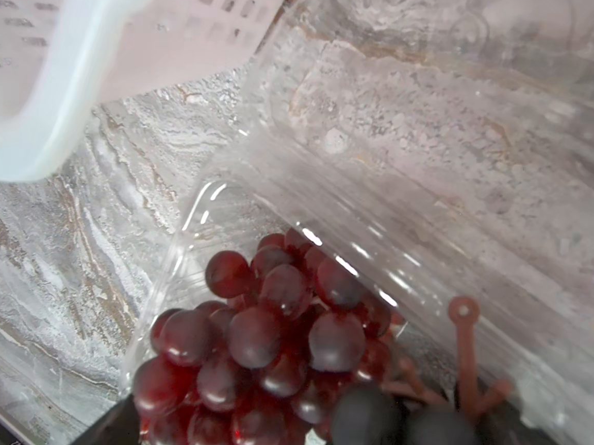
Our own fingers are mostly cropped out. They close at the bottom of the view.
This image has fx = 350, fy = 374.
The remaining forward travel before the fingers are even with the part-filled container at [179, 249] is 4.7 in.
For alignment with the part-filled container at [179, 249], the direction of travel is left.
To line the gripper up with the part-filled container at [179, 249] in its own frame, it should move 2.9 in left and 0.8 in down.
